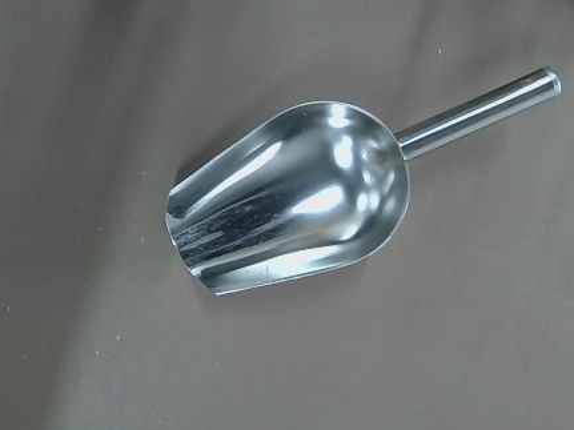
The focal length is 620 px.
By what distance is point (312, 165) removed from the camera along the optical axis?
0.361 meters

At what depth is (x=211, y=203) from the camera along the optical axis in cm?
37.2

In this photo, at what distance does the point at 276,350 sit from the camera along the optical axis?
0.402 m

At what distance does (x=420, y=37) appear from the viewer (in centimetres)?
39.9

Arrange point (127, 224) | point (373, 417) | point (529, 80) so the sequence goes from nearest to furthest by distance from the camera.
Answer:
point (529, 80), point (127, 224), point (373, 417)

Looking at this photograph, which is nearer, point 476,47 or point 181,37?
point 181,37

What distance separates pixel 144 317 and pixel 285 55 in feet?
0.620

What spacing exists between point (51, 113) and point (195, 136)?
0.296 feet

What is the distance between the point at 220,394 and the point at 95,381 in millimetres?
80

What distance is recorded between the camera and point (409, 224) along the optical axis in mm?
408

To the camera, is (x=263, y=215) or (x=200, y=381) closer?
(x=263, y=215)

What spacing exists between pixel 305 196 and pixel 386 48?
0.114m

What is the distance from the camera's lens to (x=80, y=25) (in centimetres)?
36.7

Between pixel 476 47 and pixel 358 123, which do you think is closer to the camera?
pixel 358 123

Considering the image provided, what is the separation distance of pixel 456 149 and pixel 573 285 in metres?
0.121

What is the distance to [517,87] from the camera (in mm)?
357

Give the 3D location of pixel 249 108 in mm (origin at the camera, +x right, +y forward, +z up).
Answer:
(-24, 387, 68)

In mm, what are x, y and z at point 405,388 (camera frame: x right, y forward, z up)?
(77, 417, -113)

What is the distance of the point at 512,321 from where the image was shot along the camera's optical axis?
423 mm

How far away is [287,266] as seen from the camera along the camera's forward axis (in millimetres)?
376

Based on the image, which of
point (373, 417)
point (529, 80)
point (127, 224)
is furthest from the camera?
point (373, 417)

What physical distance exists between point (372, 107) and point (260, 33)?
8.6 cm

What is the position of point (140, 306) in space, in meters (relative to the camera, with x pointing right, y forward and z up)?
(-0.093, 0.387, -0.058)
